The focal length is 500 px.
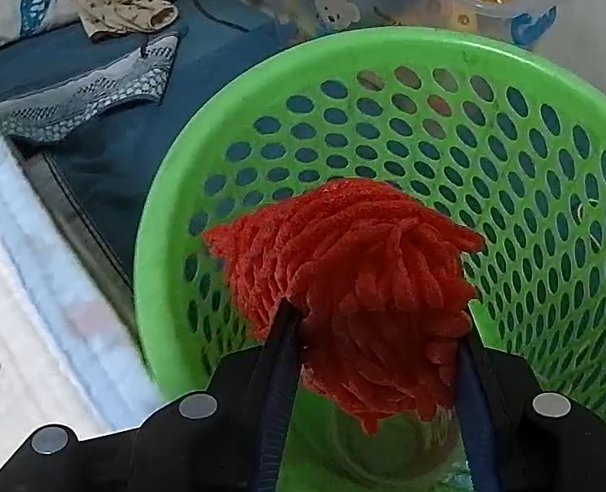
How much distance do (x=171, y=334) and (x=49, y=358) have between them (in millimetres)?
62

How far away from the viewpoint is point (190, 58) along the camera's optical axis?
2.565ft

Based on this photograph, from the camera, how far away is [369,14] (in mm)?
628

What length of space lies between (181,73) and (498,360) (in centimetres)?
76.7

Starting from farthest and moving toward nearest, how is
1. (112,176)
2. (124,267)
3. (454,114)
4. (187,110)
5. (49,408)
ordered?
1. (187,110)
2. (112,176)
3. (124,267)
4. (454,114)
5. (49,408)

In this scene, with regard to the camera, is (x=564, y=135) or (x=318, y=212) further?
(x=564, y=135)

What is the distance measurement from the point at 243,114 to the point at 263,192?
0.062m

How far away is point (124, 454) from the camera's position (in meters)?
0.078

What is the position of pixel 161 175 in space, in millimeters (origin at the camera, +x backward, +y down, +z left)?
(-219, -31, 64)

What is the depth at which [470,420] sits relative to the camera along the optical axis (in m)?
0.090

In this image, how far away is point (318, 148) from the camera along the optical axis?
0.308m

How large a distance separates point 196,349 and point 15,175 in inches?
5.86

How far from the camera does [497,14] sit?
49.0 centimetres

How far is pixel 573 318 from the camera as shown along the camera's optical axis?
0.969ft

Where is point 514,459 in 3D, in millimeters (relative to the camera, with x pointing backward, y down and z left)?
(-69, 35, -32)

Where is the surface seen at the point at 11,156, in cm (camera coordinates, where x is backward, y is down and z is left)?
(-25.3, -4.6, 17.0)

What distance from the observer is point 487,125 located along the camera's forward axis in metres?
0.297

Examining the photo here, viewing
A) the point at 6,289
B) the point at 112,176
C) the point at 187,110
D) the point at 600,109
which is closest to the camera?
the point at 6,289

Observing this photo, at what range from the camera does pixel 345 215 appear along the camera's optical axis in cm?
12.1

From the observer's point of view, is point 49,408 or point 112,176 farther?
point 112,176

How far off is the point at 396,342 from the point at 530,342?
28.8 centimetres

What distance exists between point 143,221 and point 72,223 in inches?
17.44

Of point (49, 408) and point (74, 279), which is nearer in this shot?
point (49, 408)
